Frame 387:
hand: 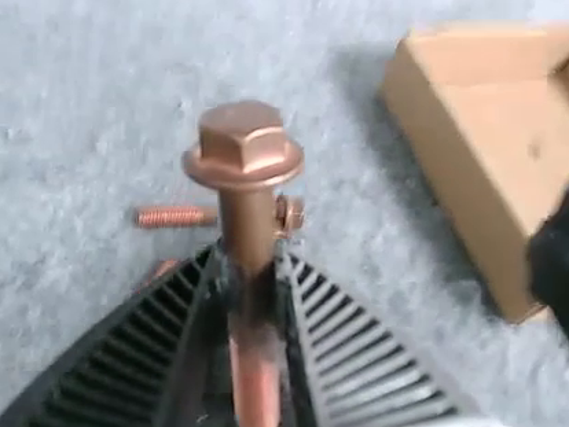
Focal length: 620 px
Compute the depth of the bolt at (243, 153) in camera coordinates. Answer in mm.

100 mm

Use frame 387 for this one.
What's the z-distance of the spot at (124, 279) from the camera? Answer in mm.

253 mm

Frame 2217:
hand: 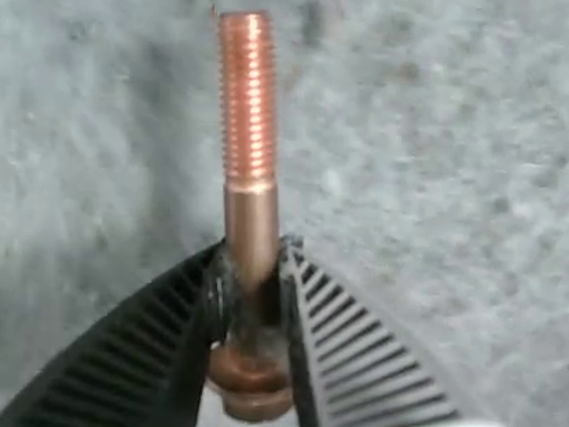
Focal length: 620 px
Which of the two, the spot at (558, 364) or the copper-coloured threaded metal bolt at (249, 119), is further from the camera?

the spot at (558, 364)

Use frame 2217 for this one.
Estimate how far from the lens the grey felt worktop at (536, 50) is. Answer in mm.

130 mm

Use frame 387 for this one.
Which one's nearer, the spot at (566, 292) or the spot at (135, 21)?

the spot at (566, 292)

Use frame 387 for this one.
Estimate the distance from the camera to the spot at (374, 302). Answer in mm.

281 mm

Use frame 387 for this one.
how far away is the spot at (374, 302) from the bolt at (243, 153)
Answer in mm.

193 mm

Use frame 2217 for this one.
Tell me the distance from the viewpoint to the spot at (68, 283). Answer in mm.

159 mm

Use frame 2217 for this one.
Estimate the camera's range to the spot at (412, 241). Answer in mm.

151 mm

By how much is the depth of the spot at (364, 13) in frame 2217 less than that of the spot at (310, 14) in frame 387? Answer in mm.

249 mm

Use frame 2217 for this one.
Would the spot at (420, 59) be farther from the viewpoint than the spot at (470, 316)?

no

